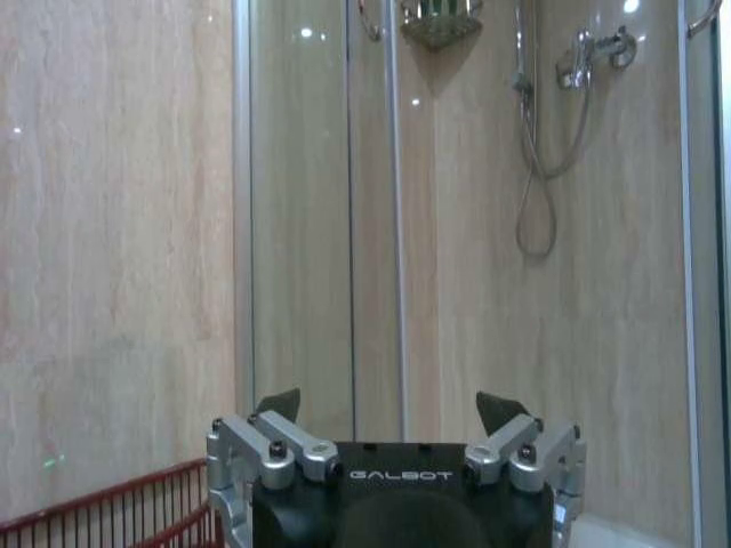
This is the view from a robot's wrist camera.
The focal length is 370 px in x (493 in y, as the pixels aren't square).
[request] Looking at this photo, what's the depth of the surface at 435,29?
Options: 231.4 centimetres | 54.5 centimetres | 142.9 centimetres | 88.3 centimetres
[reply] 142.9 centimetres
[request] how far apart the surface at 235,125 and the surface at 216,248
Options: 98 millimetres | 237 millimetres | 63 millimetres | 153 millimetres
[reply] 237 millimetres
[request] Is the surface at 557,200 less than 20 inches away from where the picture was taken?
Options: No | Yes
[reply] No
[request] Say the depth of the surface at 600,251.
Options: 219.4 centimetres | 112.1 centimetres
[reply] 112.1 centimetres
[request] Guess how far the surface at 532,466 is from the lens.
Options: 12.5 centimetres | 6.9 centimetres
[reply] 12.5 centimetres
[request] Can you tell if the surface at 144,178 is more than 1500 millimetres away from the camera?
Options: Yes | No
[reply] No
